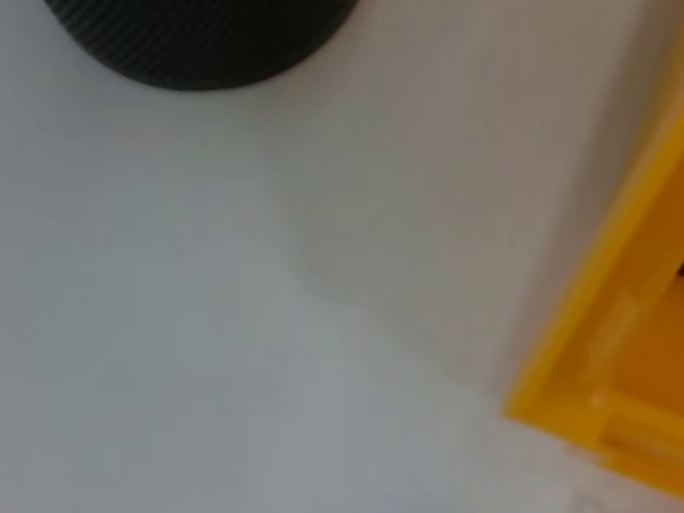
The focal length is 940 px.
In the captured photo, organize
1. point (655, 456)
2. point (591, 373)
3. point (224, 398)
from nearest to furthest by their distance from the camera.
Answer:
point (591, 373), point (655, 456), point (224, 398)

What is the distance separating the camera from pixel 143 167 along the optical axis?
21.0cm

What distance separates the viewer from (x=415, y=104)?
0.211m

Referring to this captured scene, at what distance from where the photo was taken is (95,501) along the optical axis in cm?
19.6

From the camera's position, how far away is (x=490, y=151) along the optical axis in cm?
20.9

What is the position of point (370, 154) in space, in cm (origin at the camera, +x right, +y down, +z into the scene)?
(0.6, -2.2, 20.9)

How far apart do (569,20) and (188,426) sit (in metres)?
0.122

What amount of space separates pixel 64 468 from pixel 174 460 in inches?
0.94

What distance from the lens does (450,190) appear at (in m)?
0.207

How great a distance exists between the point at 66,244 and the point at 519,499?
112 millimetres

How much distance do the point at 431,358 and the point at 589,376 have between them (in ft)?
0.233

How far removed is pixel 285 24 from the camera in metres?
0.194

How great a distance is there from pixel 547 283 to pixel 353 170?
48 millimetres

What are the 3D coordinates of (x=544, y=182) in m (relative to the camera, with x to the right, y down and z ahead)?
(0.044, -0.016, 0.207)

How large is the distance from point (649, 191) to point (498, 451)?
0.106 meters

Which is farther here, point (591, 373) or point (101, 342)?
point (101, 342)

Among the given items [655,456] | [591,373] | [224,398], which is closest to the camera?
[591,373]

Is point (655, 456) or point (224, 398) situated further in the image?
point (224, 398)

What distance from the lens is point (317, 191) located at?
208 millimetres

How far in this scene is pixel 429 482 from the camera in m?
0.196

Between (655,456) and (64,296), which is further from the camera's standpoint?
(64,296)

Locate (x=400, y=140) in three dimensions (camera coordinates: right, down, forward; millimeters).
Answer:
(13, -26, 210)

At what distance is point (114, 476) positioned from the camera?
0.197 m
